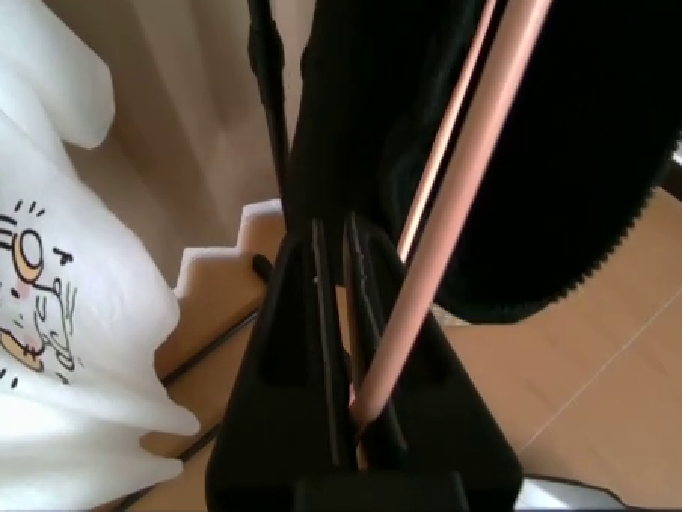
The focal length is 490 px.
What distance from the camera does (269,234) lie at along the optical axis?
127.8 centimetres

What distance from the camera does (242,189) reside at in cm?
108.8

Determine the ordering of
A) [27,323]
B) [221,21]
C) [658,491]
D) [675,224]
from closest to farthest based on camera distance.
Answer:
[27,323], [221,21], [658,491], [675,224]

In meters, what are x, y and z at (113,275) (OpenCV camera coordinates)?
(-0.294, 0.025, 0.616)

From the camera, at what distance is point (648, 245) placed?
1.328m

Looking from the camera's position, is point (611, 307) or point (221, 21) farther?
point (611, 307)

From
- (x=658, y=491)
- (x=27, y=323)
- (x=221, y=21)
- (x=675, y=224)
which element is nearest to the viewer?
(x=27, y=323)

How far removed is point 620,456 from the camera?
1.093 meters

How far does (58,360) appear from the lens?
0.475 meters

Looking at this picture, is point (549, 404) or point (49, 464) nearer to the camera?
point (49, 464)

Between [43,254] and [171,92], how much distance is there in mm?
386

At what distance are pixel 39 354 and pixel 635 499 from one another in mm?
1136

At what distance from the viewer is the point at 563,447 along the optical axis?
109.7cm

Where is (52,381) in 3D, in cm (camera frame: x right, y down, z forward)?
(-27.2, 11.8, 44.2)

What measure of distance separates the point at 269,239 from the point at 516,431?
2.382ft

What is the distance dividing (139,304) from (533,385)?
0.885 metres

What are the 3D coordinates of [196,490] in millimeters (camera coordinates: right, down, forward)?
(-294, 478, 982)

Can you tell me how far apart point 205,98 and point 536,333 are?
35.81 inches

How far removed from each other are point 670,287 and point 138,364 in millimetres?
1244

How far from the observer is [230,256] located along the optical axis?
1256mm

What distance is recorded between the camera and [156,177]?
89.9 cm

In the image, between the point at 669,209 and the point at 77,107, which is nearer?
the point at 77,107

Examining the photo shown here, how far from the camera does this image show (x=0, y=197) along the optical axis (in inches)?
16.35
